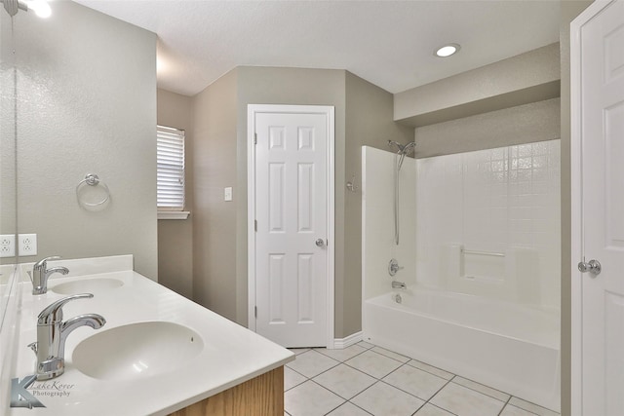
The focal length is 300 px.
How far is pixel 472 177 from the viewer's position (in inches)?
117

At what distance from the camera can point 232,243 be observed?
2609 mm

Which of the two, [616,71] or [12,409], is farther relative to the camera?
[616,71]

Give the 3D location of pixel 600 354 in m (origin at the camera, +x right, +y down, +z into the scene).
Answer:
(1.25, 0.64, 1.30)

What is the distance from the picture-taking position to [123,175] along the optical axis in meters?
1.87

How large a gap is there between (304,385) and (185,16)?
8.28ft

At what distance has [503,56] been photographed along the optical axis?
236cm

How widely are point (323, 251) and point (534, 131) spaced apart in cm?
216

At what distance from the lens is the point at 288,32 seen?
2082mm

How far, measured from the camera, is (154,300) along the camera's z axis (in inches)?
47.2

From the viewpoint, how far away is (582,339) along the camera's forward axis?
1384 millimetres

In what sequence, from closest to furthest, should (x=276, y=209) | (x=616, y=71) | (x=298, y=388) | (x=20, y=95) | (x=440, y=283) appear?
1. (x=616, y=71)
2. (x=20, y=95)
3. (x=298, y=388)
4. (x=276, y=209)
5. (x=440, y=283)

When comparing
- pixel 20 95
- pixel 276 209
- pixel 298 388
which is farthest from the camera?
pixel 276 209

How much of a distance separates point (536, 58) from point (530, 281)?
5.95 ft

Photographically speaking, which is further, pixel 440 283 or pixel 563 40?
pixel 440 283

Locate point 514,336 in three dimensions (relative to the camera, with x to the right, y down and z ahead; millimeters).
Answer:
(1321, 840, 1954)

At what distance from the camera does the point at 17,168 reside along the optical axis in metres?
1.48

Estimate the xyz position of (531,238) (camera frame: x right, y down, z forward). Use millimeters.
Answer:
(1935, 266, 2635)

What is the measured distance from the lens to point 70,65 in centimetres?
167

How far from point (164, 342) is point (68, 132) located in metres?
1.40

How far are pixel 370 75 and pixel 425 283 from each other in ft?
7.33

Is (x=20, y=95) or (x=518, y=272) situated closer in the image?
(x=20, y=95)

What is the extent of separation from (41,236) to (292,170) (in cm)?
165
